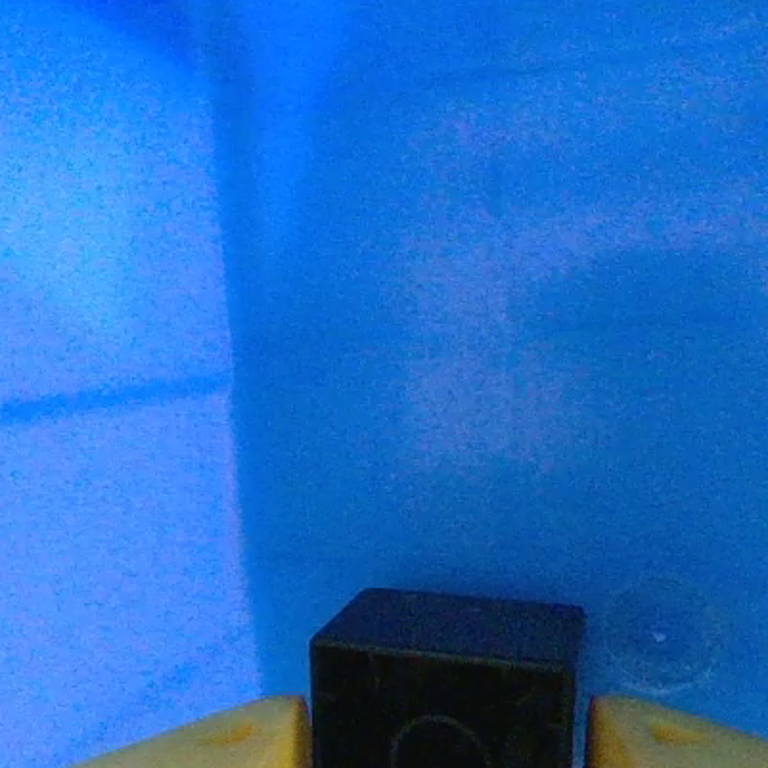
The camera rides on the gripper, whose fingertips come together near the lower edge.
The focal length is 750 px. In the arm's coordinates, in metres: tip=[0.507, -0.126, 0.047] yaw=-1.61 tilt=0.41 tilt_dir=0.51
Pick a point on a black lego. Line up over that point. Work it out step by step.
Black lego: at (445, 767)
Going straight down, the gripper lands at: (447, 737)
Gap right in the picture ≈ 0.001 m
Gap up in the picture ≈ -0.001 m
Picture right, in the arm's axes = (cos(yaw), sin(yaw)) = (cos(-1.61), sin(-1.61)) = (-0.039, -0.999)
Picture up, in the arm's axes = (-sin(yaw), cos(yaw)) = (0.999, -0.039)
Move = gap right · picture right + gap up · picture up = 0.001 · (-0.039, -0.999) + (-0.001) · (0.999, -0.039) = (-0.001, -0.001) m
Goal = tip + move = (0.507, -0.126) + (-0.001, -0.001) = (0.506, -0.127) m
Length of the move = √((-0.001)² + (-0.001)²) = 0.001 m
Already lined up (within 0.02 m)? 0.001 < 0.02, so yes
